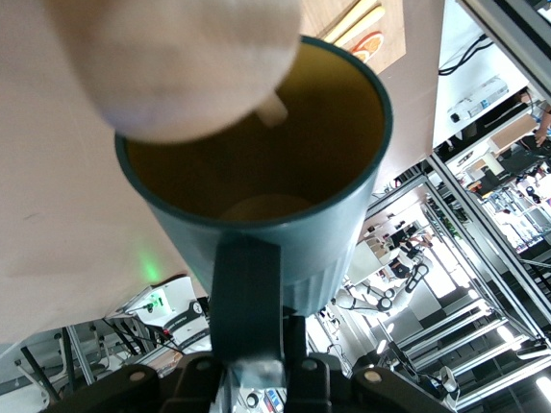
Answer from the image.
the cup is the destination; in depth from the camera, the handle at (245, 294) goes farther
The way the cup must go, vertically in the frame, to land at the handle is down.
